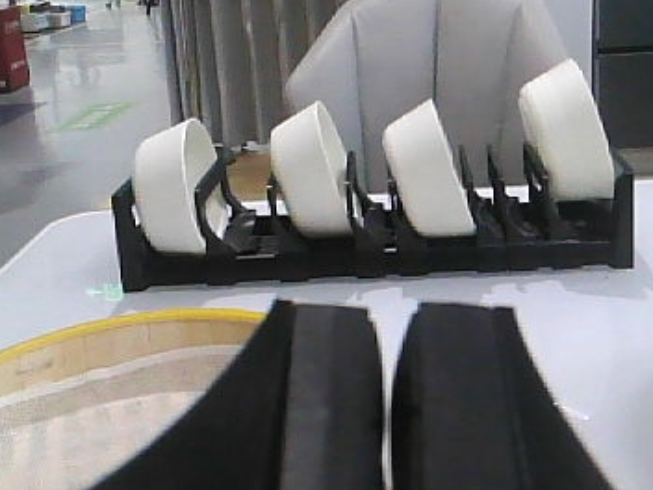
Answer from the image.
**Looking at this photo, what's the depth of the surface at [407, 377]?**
0.103 m

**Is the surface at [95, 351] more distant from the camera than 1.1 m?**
no

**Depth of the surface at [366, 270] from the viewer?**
0.718 m

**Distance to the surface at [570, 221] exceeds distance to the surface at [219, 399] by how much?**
0.624 m

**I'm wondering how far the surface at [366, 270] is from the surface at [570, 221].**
0.168 m

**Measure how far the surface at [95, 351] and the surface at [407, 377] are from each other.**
0.452 m

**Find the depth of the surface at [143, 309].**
0.705 m

